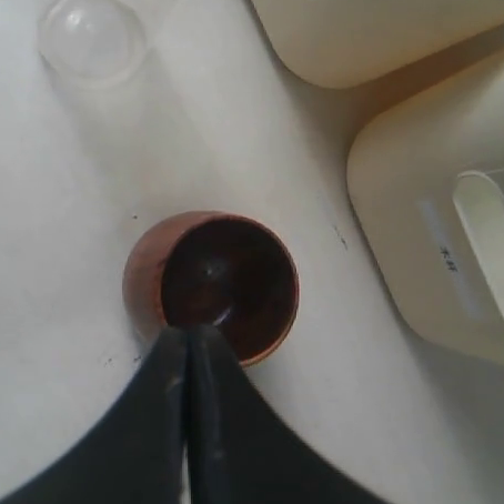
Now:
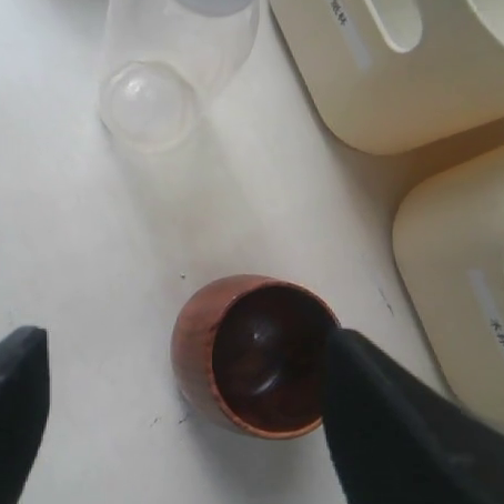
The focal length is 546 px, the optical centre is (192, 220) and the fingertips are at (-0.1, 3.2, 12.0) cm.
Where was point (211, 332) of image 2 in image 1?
[159, 267]
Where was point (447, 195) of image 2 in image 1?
[400, 127]
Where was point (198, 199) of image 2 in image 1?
[148, 137]
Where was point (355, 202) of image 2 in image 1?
[309, 139]
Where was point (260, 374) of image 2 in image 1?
[214, 309]
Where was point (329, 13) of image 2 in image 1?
out of view
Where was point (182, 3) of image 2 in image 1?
out of view
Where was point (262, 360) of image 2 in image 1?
[215, 295]
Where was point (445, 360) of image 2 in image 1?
[396, 288]
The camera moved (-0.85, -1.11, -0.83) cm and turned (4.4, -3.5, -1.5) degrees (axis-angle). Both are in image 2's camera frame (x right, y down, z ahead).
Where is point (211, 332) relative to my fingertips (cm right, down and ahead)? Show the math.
Match in image 1: (159, 267)
Lens distortion: small
With the camera's turn undone = (159, 267) rotated by (-4.4, 3.5, 1.5) degrees = (190, 309)
Parallax in y = 309 - 332 = -23 px
Pixels from centre = 309 - 220 = 89 px
Depth = (focal length × move down - pixels from centre × move ahead) / parallax = (546 × (-1.11) - 89 × (-0.83)) / (-23) = (-606.06 - (-73.87)) / (-23) = -532.19 / (-23) = 23.1 cm
Right of the camera = (x - centre x) × depth / focal length = (211 - 192) × 23.1 / 546 = 0.8 cm
Down from the camera = (y - centre y) × depth / focal length = (332 - 220) × 23.1 / 546 = 4.7 cm
From the fingertips = (right, down, depth) - fingertips = (0.8, 4.7, 23.1) - (-0.1, 3.2, 12.0) = (0.9, 1.5, 11.1) cm
Would closing now pinch that exact spot? no
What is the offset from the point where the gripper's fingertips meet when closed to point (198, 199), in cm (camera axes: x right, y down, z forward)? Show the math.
Match in image 1: (148, 137)
Lens distortion: small
With the camera's turn undone = (148, 137) rotated by (-4.4, 3.5, 1.5) degrees = (183, 179)
Parallax in y = 179 - 199 = -20 px
Pixels from centre = 179 - 220 = -41 px
Depth = (focal length × move down - pixels from centre × move ahead) / parallax = (546 × (-1.11) - (-41) × (-0.83)) / (-20) = (-606.06 - 34.03) / (-20) = -640.09 / (-20) = 32.0 cm
Right of the camera = (x - centre x) × depth / focal length = (198 - 192) × 32.0 / 546 = 0.4 cm
Down from the camera = (y - centre y) × depth / focal length = (199 - 220) × 32.0 / 546 = -1.2 cm
From the fingertips = (right, down, depth) - fingertips = (0.4, -1.2, 32.0) - (-0.1, 3.2, 12.0) = (0.5, -4.4, 20.0) cm
Would closing now pinch that exact spot? no
